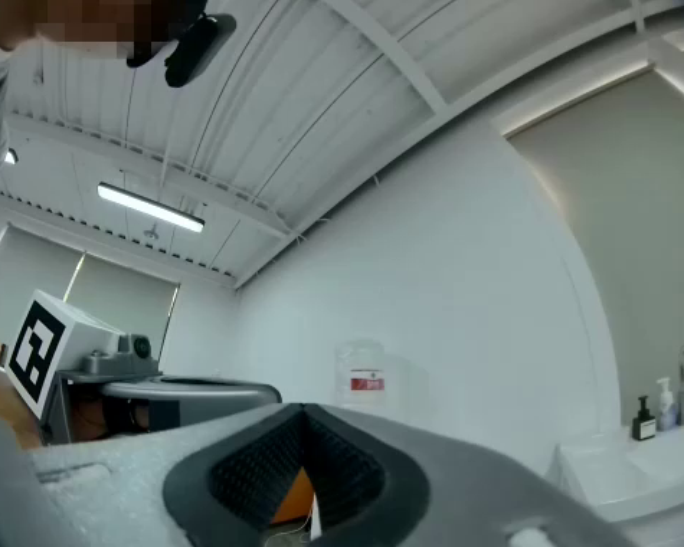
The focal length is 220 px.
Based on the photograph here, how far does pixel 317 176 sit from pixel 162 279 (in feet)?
10.145

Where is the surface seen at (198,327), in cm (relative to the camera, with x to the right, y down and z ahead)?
(-236.5, 87.3, 303.2)

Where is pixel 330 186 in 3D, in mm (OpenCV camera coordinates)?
(-101, -883, 2150)

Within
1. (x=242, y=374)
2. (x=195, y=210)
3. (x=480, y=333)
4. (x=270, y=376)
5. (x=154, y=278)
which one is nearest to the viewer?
(x=480, y=333)

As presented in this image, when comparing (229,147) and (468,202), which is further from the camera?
(229,147)

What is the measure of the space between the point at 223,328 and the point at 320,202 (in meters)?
2.714

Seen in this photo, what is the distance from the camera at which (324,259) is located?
84.15 inches

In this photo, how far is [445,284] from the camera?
117.7cm

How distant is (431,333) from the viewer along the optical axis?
112.5 centimetres

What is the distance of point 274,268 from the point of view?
9.656ft

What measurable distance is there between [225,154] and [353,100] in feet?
4.038

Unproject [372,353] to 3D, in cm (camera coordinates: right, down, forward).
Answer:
(16.5, 41.2, 109.2)

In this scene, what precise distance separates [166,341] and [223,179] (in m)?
2.620

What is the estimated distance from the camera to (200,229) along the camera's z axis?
6.703 feet

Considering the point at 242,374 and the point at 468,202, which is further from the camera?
the point at 242,374

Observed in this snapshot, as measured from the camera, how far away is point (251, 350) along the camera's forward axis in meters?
2.564

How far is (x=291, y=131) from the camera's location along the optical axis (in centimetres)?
166.2

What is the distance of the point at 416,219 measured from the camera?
58.86 inches

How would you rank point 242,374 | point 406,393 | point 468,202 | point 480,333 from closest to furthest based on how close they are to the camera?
1. point 480,333
2. point 406,393
3. point 468,202
4. point 242,374

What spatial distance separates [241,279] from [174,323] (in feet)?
4.384

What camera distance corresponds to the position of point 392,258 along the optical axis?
1.530 metres

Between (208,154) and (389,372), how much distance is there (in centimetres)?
236.7
